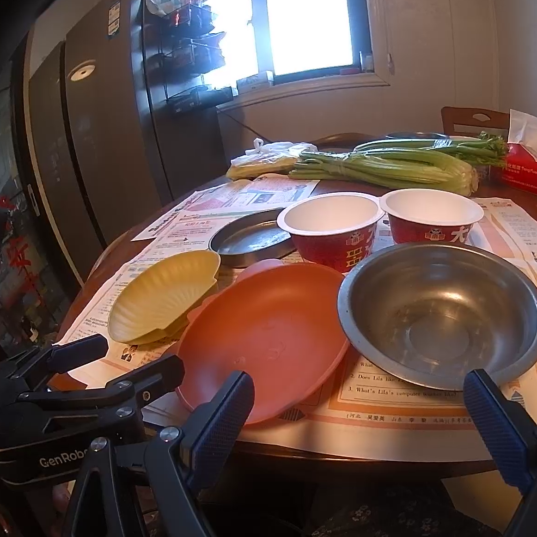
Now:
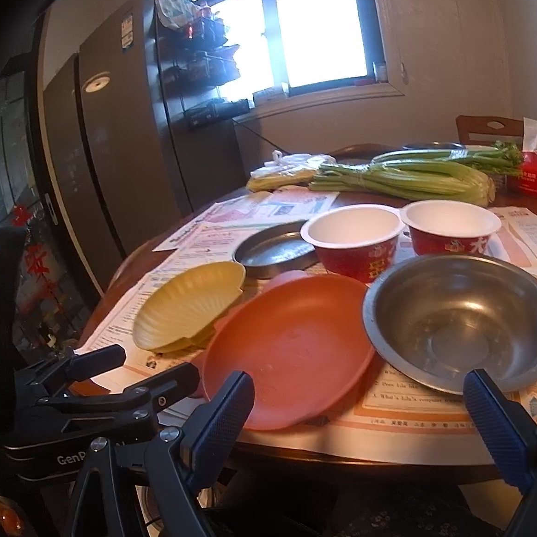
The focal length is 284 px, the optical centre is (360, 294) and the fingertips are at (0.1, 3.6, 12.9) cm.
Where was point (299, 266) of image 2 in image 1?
[275, 254]
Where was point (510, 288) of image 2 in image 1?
[492, 278]
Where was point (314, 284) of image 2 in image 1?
[289, 273]
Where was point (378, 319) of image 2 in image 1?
[353, 310]
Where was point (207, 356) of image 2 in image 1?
[179, 348]
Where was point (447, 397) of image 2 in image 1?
[425, 391]
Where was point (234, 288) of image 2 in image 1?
[209, 278]
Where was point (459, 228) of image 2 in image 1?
[440, 217]
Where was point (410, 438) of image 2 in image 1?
[387, 433]
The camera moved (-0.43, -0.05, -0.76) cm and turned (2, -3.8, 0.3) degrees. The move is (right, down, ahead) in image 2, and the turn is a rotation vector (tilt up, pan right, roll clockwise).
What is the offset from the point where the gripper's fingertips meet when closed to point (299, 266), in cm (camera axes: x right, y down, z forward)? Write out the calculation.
Same point in image 1: (275, 254)
Lens distortion: small
Corrected for the turn = (275, 254) rotated by (-2, 3.8, -0.3) degrees = (295, 265)
Parallax in x = 295 - 299 = -4 px, too small to triangulate
Depth ≈ 31.5 cm
Right of the camera ≈ -6.9 cm
Down from the camera ≈ -3.2 cm
Offset = (right, down, depth) - fingertips = (-6.9, -3.2, 31.5) - (0.1, 3.6, 12.9) = (-7.0, -6.8, 18.6) cm
Between the fingers? no
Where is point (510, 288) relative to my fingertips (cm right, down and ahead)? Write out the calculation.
Same point in image 1: (492, 278)
Lens distortion: too large to triangulate
Depth ≈ 21.5 cm
Right of the camera ≈ 12.6 cm
Down from the camera ≈ -0.6 cm
Offset = (right, down, depth) - fingertips = (12.6, -0.6, 21.5) - (0.1, 3.6, 12.9) = (12.5, -4.2, 8.6) cm
Between the fingers? no
